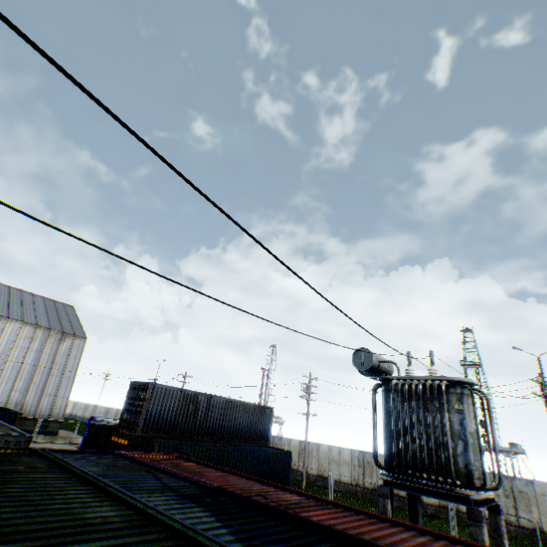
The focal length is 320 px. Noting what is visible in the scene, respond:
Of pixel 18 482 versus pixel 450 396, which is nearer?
pixel 18 482

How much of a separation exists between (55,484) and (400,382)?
9.20m

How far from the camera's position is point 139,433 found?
748 inches

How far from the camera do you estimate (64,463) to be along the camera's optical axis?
802 cm

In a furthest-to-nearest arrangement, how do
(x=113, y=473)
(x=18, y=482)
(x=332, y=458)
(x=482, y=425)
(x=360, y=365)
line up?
(x=482, y=425)
(x=332, y=458)
(x=360, y=365)
(x=113, y=473)
(x=18, y=482)

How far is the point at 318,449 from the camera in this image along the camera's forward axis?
33117 millimetres

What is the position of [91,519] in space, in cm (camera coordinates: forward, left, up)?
(495, 283, -381)

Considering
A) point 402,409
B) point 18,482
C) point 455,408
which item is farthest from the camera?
point 402,409

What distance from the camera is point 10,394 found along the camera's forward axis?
106 feet

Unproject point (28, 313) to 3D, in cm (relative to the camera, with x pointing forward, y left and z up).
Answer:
(3841, 3015, -493)

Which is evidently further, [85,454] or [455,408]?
[85,454]

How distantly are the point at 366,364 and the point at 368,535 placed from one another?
5.37 m

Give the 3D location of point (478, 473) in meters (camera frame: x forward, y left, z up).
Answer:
(8.68, -5.40, -5.27)

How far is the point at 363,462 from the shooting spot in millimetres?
29909

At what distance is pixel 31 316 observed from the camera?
38.0 metres

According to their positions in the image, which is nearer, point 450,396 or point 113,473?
point 113,473

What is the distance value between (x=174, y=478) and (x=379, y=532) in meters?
5.34

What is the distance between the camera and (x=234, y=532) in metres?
5.44

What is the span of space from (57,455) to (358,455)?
28.2 m

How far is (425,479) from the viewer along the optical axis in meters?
9.12

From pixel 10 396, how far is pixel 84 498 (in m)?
36.6

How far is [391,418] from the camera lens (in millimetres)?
10287

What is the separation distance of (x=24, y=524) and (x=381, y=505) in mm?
8276
